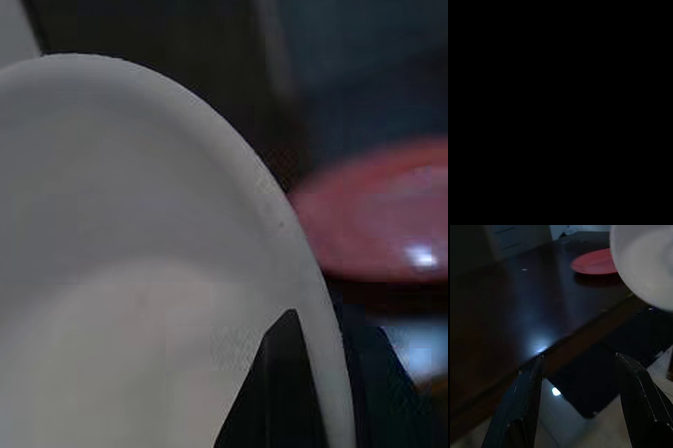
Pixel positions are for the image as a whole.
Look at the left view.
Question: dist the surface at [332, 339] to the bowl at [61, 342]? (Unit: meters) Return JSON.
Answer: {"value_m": 0.084}

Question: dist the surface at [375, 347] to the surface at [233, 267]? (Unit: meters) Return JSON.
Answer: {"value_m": 0.045}

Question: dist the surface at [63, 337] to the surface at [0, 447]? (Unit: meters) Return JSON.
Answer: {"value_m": 0.029}

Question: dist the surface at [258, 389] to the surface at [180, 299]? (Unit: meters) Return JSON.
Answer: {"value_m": 0.054}

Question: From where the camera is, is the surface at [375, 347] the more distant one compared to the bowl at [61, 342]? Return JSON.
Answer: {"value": false}

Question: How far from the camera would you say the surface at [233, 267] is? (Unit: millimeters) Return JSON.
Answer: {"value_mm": 117}

